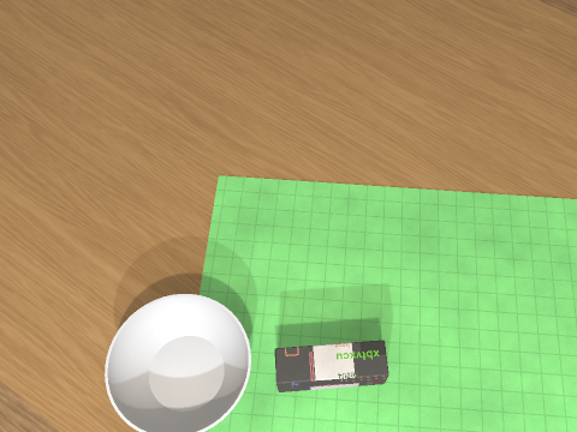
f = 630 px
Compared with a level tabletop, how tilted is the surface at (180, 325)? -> 48°
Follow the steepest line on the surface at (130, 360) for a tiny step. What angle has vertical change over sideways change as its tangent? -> 53°
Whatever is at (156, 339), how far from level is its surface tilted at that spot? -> 47°
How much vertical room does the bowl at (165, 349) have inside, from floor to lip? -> 0.034 m
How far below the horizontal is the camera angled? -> 64°
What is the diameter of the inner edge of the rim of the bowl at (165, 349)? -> 0.105 m
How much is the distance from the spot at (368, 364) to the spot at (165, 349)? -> 0.167 m
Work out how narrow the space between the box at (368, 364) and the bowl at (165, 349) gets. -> 0.018 m
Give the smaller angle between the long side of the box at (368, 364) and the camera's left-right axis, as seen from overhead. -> 3°
